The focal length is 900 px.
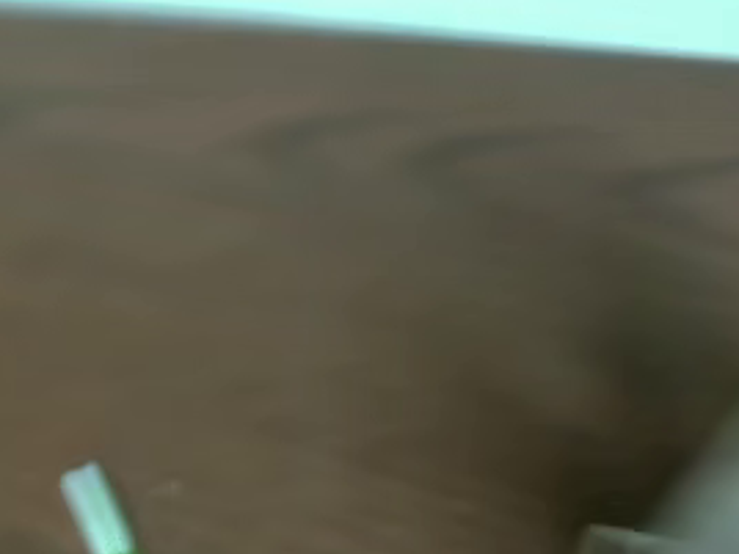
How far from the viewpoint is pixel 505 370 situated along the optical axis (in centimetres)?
43.8

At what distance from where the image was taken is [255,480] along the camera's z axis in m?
0.411

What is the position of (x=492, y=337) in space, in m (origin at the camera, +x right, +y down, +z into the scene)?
(0.059, 0.030, 0.449)

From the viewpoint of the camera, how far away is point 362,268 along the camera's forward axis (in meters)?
0.476

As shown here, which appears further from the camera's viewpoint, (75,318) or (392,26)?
(392,26)

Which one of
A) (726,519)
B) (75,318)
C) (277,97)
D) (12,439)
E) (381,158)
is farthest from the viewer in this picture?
(277,97)

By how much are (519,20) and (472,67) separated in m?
0.037

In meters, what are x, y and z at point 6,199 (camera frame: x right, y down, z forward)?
(-0.217, -0.046, 0.519)

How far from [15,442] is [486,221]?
0.270 m

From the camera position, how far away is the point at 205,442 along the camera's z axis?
42.3cm

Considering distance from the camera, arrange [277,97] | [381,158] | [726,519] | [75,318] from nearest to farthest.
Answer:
[726,519], [75,318], [381,158], [277,97]

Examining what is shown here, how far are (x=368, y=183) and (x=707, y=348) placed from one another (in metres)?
0.196

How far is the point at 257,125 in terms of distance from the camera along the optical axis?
21.26 inches

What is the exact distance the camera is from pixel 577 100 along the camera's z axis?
53.5cm

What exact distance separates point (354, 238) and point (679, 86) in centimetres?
21.0

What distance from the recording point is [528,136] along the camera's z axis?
52.2cm

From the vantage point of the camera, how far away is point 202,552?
0.392 m

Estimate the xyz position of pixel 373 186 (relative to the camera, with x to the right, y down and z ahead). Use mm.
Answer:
(1, -50, 508)

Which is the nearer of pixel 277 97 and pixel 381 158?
pixel 381 158

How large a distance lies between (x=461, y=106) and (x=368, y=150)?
2.47 inches

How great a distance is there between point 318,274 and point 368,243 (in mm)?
32

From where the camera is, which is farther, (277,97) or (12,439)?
(277,97)

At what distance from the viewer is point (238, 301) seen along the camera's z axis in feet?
1.539
